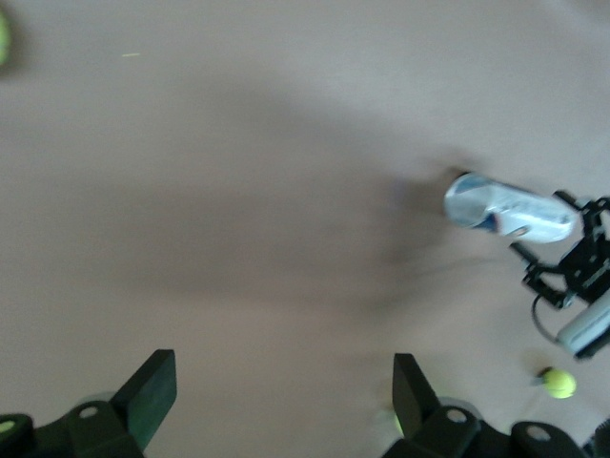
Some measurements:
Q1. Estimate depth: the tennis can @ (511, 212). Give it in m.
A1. 0.481 m

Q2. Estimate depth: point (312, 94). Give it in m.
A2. 0.409 m

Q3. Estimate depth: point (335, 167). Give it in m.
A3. 0.460 m

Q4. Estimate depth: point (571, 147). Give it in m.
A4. 0.598 m

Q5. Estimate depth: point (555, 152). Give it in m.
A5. 0.590 m

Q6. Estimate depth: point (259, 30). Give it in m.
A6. 0.360 m

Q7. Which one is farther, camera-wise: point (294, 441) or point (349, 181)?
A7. point (294, 441)

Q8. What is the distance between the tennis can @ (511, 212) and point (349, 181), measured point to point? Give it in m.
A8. 0.217 m

